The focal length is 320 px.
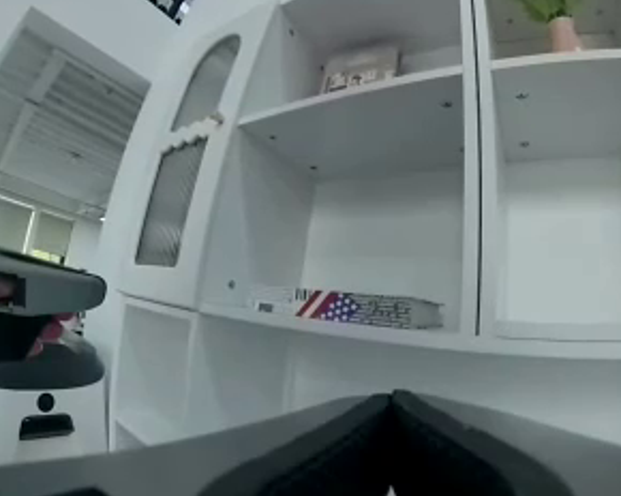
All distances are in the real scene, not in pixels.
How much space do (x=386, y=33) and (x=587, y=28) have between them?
42.8 centimetres

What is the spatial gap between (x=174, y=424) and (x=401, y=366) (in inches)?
18.24

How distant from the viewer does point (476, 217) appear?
0.281m

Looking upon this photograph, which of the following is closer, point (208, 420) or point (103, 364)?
point (208, 420)

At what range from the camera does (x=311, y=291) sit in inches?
16.31

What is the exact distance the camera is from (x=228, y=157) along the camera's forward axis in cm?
53.7

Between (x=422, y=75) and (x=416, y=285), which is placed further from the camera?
(x=416, y=285)

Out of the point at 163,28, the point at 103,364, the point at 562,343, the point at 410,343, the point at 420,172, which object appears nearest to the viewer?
the point at 562,343

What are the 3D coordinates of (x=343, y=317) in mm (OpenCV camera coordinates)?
(38, 83, 378)

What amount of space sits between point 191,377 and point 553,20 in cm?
75.1

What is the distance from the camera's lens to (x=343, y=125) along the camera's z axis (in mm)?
492

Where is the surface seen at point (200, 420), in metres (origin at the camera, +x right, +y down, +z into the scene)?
(-0.181, 0.265, 0.481)

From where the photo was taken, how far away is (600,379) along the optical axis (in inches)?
12.93

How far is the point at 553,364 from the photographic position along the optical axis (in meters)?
0.376

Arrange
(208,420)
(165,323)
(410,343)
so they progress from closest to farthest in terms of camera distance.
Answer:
(410,343) < (208,420) < (165,323)

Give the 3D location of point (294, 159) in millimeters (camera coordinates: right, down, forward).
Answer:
(-35, -176, 638)

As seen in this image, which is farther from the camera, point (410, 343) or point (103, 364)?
point (103, 364)

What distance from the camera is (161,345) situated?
71.1 cm

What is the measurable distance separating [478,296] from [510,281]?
0.237 metres

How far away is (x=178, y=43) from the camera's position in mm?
1552

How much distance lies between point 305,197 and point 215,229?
0.242 m

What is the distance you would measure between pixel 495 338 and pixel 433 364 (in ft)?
0.877

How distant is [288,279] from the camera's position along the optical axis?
0.656 meters
